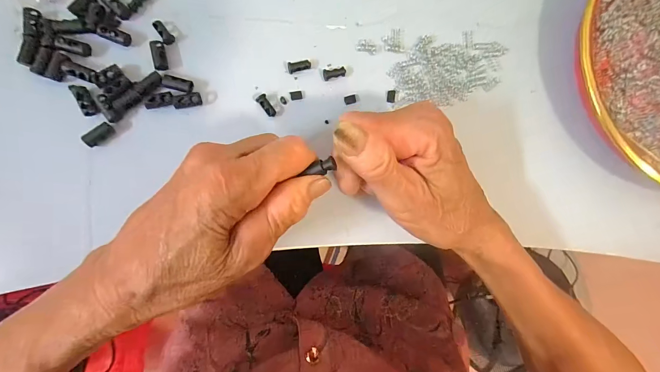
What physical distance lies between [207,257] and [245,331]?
0.23 m

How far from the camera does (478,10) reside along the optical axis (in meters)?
0.26

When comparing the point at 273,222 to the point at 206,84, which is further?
the point at 206,84

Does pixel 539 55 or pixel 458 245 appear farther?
pixel 539 55

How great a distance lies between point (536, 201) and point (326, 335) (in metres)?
0.21

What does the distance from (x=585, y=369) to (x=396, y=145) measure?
0.674 ft

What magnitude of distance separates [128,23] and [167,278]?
182 mm

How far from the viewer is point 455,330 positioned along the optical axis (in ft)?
1.28

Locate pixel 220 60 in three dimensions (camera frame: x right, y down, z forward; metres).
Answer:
(-0.078, -0.090, 0.230)

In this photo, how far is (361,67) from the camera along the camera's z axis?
0.24 meters

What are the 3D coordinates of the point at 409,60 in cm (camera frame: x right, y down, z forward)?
(6.1, -9.5, 24.3)

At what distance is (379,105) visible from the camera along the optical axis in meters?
0.24

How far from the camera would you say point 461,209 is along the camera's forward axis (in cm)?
17.6

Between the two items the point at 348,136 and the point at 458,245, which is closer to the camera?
the point at 348,136

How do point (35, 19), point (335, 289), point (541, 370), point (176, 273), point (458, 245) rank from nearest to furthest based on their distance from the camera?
1. point (176, 273)
2. point (458, 245)
3. point (35, 19)
4. point (541, 370)
5. point (335, 289)

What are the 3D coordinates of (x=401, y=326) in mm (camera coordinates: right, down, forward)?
(82, 160, 363)

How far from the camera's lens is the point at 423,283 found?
39.4cm

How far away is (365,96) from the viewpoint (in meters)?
0.24

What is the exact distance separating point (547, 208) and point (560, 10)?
0.16 meters

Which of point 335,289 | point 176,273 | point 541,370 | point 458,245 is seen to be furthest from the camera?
point 335,289

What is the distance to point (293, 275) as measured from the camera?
0.44 meters

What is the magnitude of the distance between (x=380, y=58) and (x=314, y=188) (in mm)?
131

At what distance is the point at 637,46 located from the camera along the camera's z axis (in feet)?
0.84
